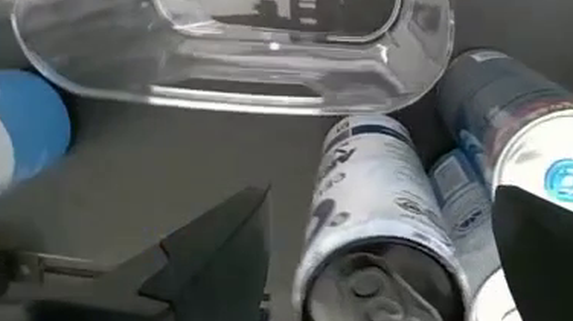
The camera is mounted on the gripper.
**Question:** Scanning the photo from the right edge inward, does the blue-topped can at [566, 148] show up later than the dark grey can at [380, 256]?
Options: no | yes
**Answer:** no

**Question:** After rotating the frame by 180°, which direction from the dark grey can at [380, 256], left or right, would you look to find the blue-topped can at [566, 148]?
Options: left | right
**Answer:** left

